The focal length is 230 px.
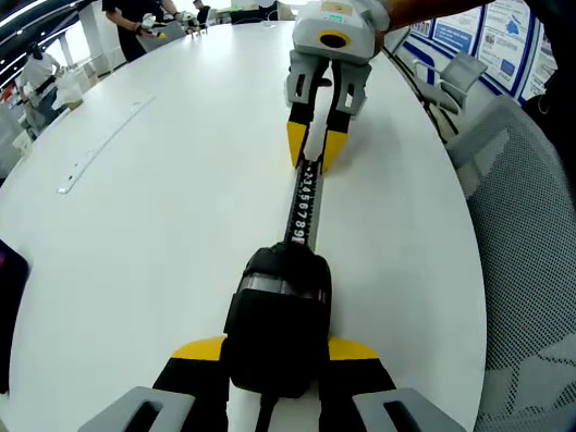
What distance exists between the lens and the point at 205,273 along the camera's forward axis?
18.9 cm

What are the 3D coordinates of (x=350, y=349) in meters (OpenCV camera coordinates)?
(0.029, 0.060, 0.089)

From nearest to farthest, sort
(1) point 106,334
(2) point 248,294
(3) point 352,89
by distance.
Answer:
(2) point 248,294
(1) point 106,334
(3) point 352,89

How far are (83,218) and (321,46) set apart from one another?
349 millimetres

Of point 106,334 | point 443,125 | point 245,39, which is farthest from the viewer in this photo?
point 443,125

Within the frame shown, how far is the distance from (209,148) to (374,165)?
0.21 metres

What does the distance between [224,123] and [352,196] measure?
8.59 inches

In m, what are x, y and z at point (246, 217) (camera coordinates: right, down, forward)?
(-0.040, 0.001, 0.223)

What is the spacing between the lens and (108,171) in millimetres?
270

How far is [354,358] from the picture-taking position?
0.08m

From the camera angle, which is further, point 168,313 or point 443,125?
point 443,125

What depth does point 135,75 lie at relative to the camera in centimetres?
58.6

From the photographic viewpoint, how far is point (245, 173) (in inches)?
10.14

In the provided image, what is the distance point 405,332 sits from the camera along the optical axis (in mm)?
162

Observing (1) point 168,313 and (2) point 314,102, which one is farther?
(2) point 314,102

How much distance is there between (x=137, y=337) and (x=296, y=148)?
0.24 metres

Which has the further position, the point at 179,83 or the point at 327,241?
the point at 179,83

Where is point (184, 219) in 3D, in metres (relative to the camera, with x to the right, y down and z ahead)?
(-0.106, 0.002, 0.220)

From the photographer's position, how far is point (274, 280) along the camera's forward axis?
0.292 ft

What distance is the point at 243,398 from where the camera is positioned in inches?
4.95

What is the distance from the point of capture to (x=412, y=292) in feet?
0.60

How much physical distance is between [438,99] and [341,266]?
6.122 feet

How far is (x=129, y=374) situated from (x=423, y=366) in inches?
10.21
